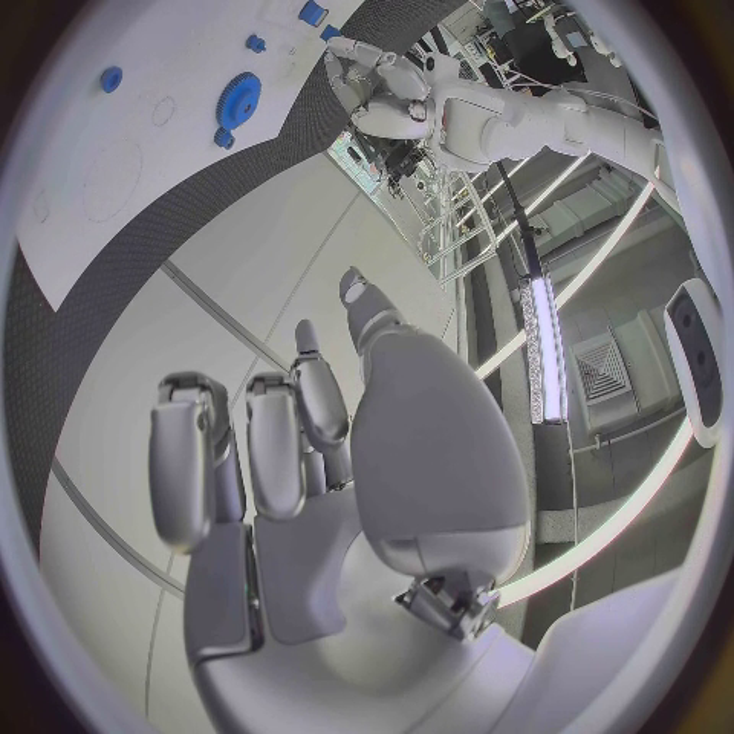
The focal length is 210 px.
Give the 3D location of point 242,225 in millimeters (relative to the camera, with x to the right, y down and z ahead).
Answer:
(-481, -464, 690)

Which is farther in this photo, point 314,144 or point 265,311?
point 265,311

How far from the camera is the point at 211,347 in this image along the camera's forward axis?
2.319ft

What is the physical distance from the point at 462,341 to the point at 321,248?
62.29 inches

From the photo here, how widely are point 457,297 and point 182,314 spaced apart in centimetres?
231.4

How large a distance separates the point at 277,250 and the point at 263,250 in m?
0.058

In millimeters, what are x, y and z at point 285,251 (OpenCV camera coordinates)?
(-315, -389, 787)

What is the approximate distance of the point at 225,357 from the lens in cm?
73.9

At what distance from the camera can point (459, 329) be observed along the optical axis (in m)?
1.940

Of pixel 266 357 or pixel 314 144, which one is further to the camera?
pixel 266 357

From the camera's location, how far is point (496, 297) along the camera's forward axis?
203.0 centimetres

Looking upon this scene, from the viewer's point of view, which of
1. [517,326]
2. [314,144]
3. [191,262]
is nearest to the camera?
[314,144]

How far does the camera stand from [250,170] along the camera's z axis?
279 mm

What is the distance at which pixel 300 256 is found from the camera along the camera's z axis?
81.7cm

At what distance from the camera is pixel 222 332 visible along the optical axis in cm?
72.0

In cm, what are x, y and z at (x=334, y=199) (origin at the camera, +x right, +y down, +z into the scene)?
(-11.7, -61.6, 82.7)

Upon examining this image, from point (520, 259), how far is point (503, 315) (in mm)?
591

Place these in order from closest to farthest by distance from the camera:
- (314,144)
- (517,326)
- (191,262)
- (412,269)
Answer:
(314,144) → (191,262) → (412,269) → (517,326)

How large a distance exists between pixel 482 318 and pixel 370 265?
5.543ft

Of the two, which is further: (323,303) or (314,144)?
(323,303)

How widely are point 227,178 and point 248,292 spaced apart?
572 mm

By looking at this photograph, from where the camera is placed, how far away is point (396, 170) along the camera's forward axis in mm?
1462

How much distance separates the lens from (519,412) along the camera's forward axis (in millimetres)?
1461
